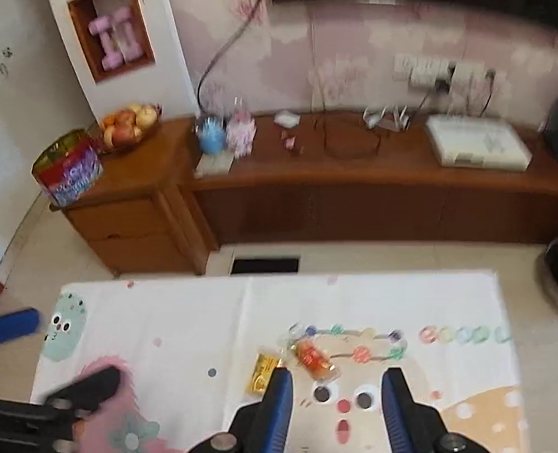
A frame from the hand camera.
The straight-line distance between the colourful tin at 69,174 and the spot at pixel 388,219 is 108.7 centimetres.
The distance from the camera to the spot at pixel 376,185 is 102.5 centimetres.
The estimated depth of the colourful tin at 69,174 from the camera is 94.2 centimetres.
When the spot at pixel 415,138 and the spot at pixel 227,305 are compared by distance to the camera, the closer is the spot at pixel 227,305.
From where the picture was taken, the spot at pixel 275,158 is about 110.9 centimetres away.
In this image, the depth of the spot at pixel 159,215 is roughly 105.9 centimetres.
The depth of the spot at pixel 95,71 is 109.5 centimetres.
